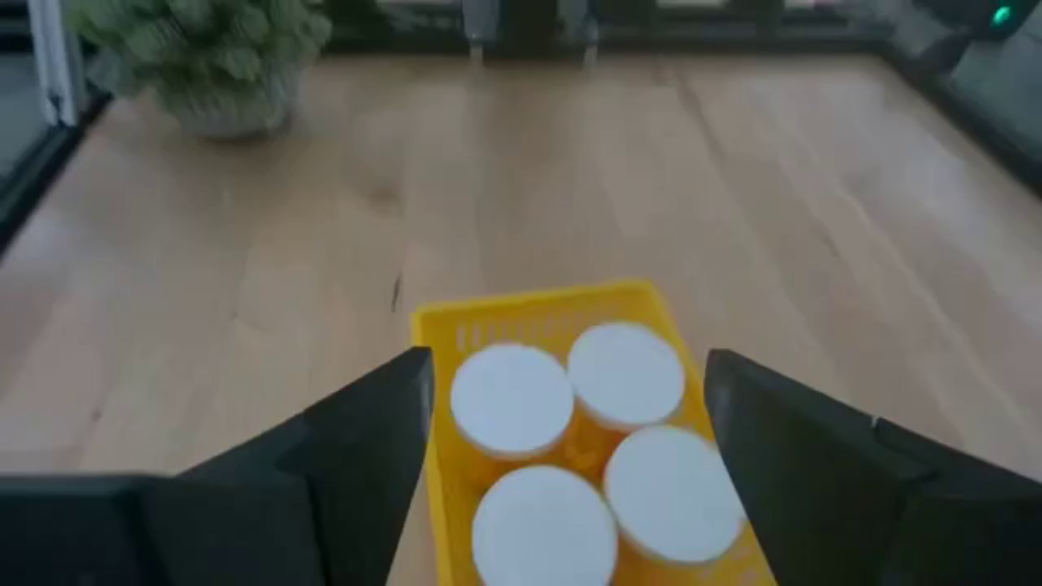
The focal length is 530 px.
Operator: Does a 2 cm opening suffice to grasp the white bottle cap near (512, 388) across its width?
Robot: No
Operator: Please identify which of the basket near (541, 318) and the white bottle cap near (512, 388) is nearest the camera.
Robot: The white bottle cap
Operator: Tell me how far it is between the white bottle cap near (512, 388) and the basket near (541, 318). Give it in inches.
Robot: 2.2 in
